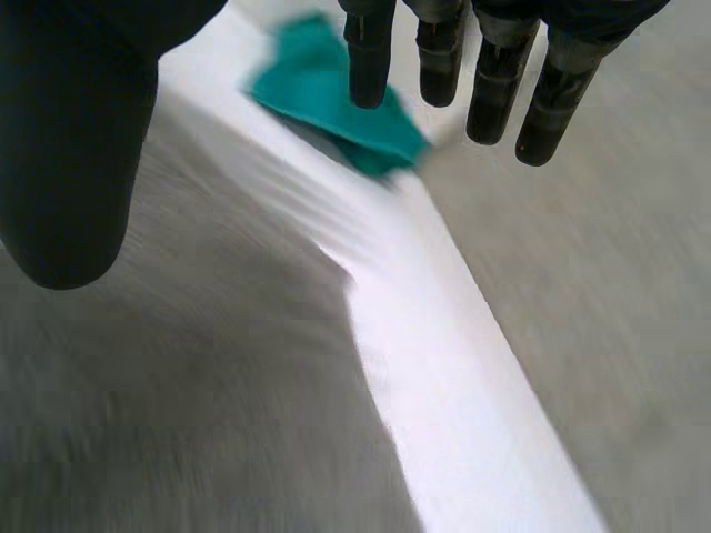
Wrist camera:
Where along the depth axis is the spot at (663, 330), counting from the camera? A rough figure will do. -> Maybe 53 cm.
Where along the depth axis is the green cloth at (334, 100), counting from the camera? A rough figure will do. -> Maybe 48 cm.
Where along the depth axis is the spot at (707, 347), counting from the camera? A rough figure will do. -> Maybe 50 cm.
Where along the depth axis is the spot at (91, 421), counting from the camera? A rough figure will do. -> Maybe 16 cm.
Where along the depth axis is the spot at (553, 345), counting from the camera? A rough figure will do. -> Maybe 61 cm.
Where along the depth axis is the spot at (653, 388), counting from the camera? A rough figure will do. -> Maybe 52 cm.
